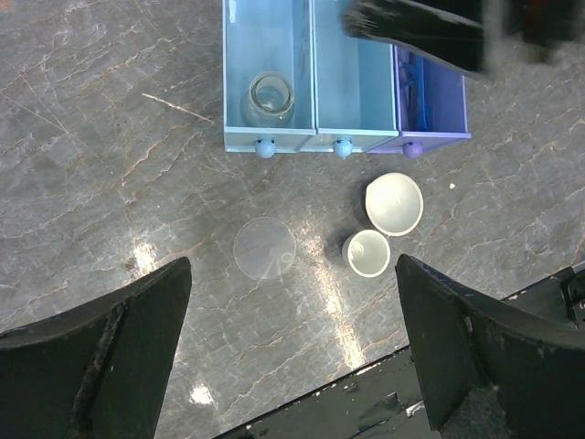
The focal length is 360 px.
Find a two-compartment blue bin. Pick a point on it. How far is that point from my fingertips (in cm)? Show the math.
Where the fingertips would meet: pixel (293, 265), depth ~ 14.9 cm
Two-compartment blue bin: pixel (344, 78), depth ~ 37.9 cm
Forward = object depth - fingertip depth = 37.9 - 14.9 = 23.0 cm
Right of the fingertips ~ 5.2 cm
Down from the fingertips ~ -17.1 cm
Total distance = sqrt(forward**2 + right**2 + down**2) = sqrt(23.0**2 + 5.2**2 + (-17.1)**2) = 29.1 cm
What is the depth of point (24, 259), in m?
0.308
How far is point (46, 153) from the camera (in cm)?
31.3
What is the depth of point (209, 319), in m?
0.345
